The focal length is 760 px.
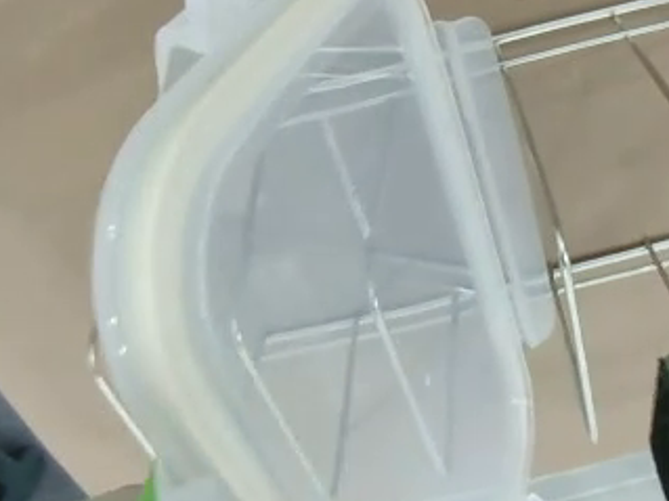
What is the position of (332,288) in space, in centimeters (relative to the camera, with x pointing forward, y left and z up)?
(27.4, 0.1, -1.4)

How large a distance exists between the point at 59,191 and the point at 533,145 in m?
0.170

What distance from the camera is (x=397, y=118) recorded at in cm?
23.6

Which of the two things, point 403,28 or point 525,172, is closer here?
point 403,28

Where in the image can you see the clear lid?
(319, 338)

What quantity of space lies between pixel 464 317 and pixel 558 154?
0.232ft

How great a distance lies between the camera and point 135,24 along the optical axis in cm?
23.3

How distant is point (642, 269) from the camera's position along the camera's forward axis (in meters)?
0.261

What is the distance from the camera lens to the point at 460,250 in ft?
0.849

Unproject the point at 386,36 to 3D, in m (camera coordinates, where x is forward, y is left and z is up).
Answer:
(0.221, -0.015, 0.064)

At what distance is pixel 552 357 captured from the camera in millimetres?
289

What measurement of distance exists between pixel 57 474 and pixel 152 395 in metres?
1.972

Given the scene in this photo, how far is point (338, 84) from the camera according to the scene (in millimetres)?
233

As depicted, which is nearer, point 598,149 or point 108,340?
point 108,340

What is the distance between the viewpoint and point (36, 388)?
1.078ft

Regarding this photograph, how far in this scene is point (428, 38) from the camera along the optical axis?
0.220 metres

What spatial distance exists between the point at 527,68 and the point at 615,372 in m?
0.136

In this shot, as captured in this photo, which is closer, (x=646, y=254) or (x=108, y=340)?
(x=108, y=340)
